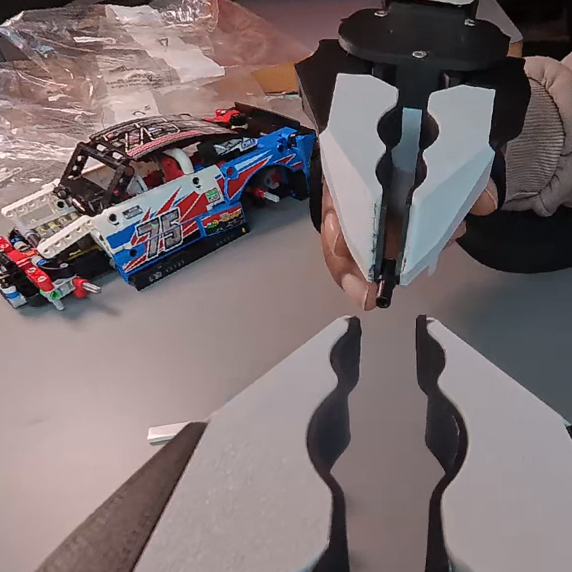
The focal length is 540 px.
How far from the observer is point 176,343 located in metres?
0.343

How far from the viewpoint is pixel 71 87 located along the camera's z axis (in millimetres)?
598

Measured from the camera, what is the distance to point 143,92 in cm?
57.5

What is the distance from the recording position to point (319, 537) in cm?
7.0

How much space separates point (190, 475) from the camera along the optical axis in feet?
0.279
